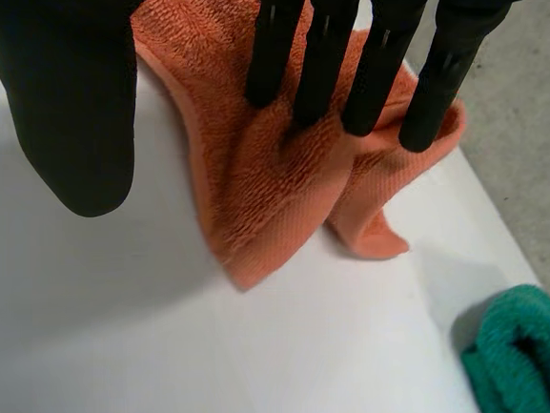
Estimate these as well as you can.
<question>1.3 m — is pixel column 465, row 85 closer than that to the camera?
a: Yes
b: No</question>
<answer>a</answer>
<question>what is distance of pixel column 539, row 401 to the camera
a: 0.35 m
b: 0.20 m
c: 0.12 m
d: 0.07 m</question>
<answer>b</answer>
<question>Quick one: depth of pixel column 518, row 115?
a: 1.75 m
b: 0.52 m
c: 0.95 m</question>
<answer>b</answer>
<question>When you look at this photo, can you tell me which of the two, pixel column 14, row 265 or pixel column 502, row 362, is positioned farther away from the camera that took it?
a: pixel column 502, row 362
b: pixel column 14, row 265</question>
<answer>a</answer>
<question>I wonder if pixel column 389, row 271 is further away from the camera than pixel column 34, row 328.
a: Yes
b: No</question>
<answer>a</answer>
<question>how far between pixel column 539, row 401 and pixel column 465, row 85
a: 0.11 m
b: 0.23 m
c: 0.47 m</question>
<answer>c</answer>
